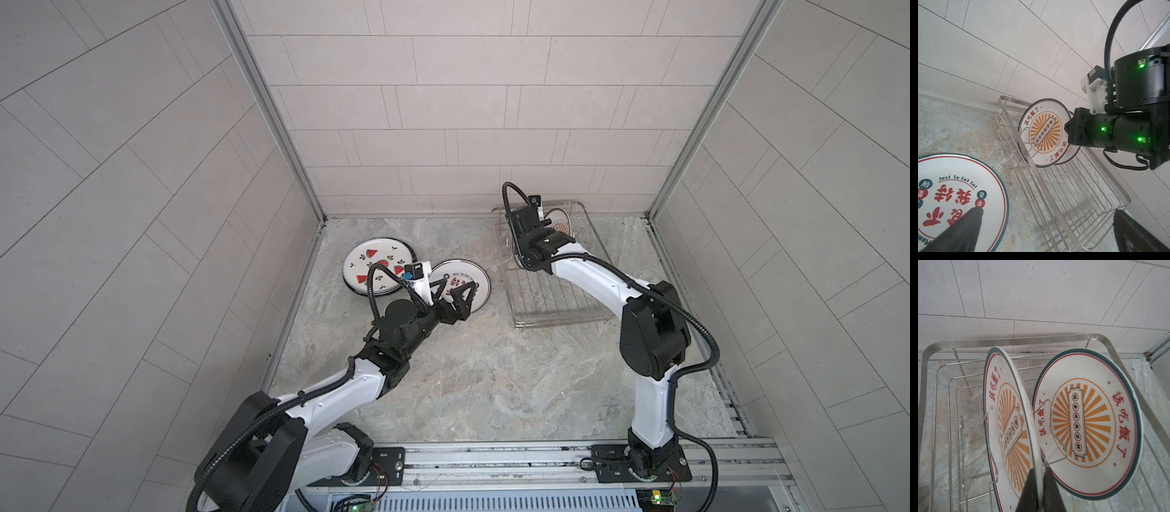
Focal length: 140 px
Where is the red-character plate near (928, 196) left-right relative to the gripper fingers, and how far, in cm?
Left 19.6 centimeters

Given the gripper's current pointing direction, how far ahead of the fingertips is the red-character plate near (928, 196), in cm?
Around 10.7 centimeters

